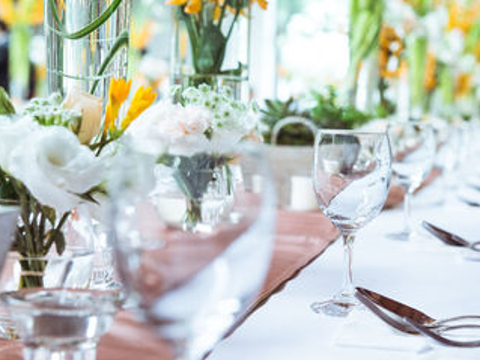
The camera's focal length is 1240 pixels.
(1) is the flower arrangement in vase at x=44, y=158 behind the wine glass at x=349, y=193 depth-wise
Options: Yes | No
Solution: No
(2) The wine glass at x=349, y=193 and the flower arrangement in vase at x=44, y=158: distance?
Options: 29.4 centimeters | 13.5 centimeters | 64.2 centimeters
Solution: 29.4 centimeters
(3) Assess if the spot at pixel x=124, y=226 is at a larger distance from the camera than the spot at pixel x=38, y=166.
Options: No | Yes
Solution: No
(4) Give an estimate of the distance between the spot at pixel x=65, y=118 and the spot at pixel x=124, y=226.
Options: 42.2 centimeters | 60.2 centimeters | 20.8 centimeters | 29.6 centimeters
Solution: 20.8 centimeters
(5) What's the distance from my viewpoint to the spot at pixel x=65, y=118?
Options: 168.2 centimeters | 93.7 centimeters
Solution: 93.7 centimeters
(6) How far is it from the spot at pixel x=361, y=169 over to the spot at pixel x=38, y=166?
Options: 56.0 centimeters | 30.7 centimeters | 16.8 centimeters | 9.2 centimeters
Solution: 30.7 centimeters
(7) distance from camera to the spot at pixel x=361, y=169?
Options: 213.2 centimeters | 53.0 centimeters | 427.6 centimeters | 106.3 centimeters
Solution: 106.3 centimeters
